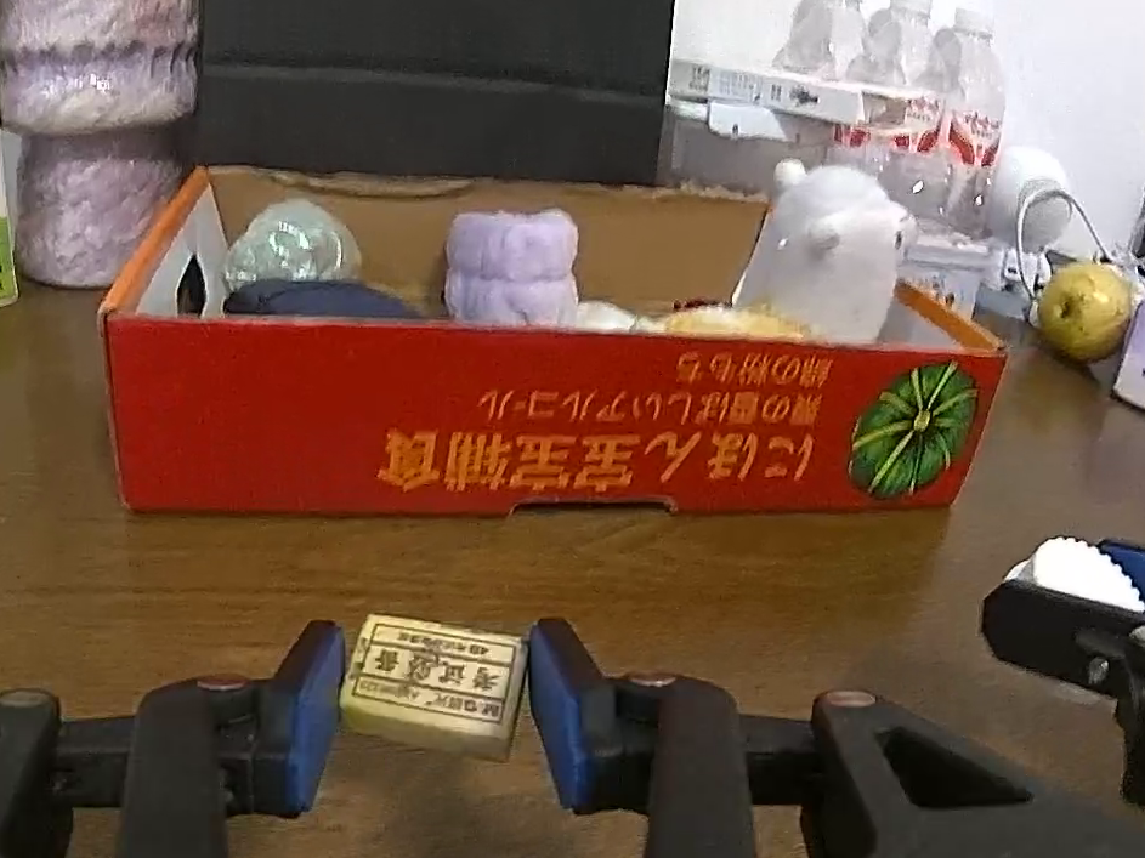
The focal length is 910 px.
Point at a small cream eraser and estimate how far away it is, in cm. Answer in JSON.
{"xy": [434, 686], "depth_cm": 13.9}
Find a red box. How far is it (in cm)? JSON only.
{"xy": [542, 409], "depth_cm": 28.4}
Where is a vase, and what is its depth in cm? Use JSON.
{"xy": [100, 70], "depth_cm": 42.3}
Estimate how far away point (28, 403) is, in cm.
35.8
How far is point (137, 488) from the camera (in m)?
0.28
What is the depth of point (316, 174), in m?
0.47
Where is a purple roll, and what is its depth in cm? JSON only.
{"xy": [514, 263], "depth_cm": 39.6}
